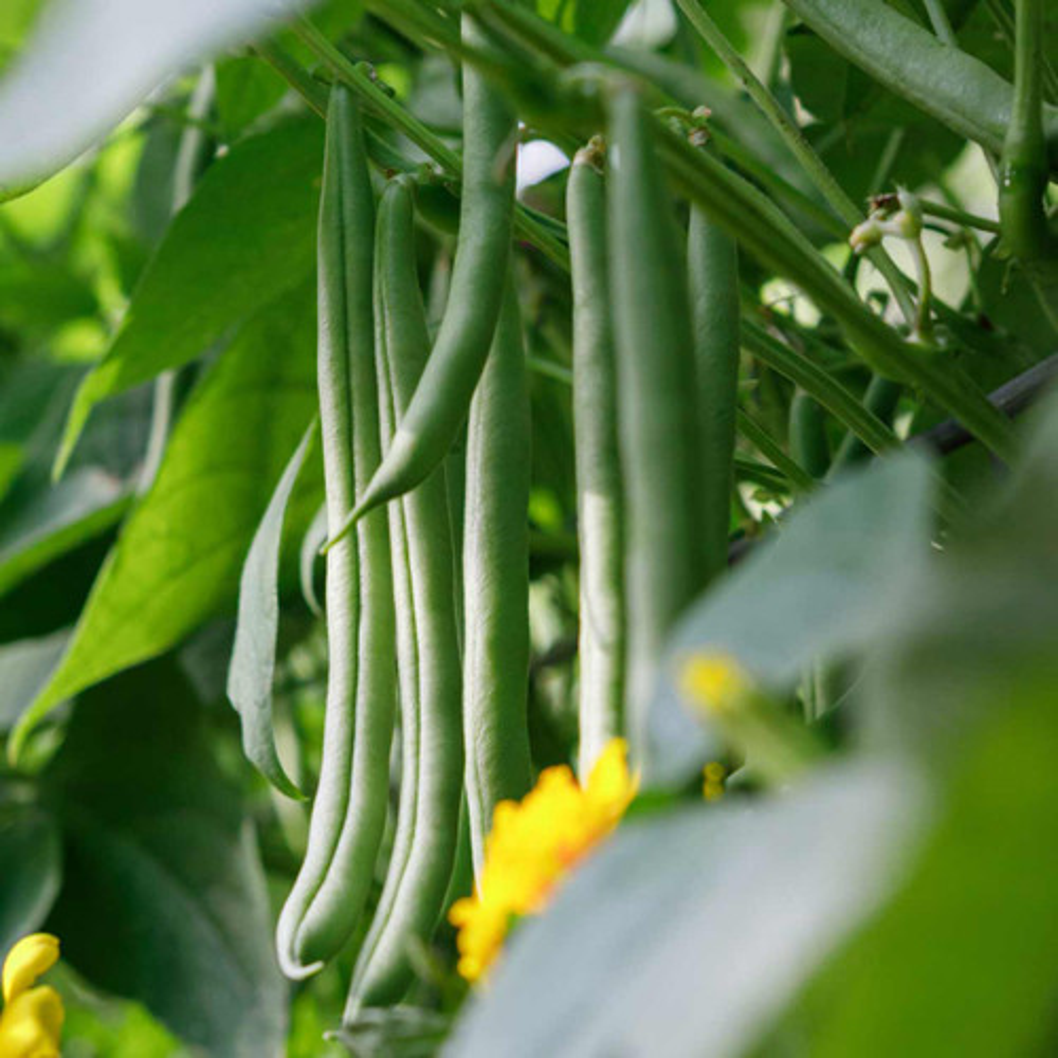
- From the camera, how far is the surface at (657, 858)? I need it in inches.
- The surface at (657, 858) sits about 9.8 in away.
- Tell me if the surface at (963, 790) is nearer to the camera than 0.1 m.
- no
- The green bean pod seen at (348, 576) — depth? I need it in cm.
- Close to 38.8 cm.
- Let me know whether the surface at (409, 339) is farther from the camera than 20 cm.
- yes
